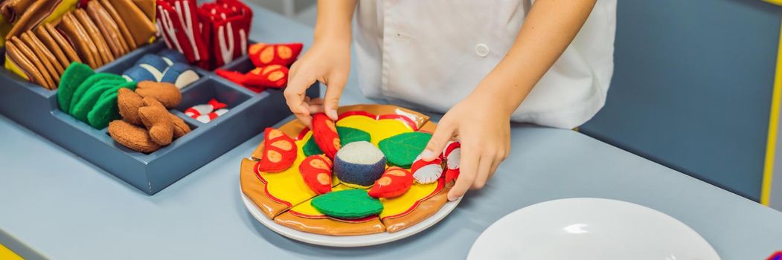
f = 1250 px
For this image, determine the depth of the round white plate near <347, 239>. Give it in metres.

1.35

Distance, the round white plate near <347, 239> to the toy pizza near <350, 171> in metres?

0.10

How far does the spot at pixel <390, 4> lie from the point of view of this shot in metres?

1.57

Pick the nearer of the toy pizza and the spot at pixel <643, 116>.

toy pizza

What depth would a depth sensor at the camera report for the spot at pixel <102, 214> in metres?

1.43

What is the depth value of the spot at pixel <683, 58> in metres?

1.84

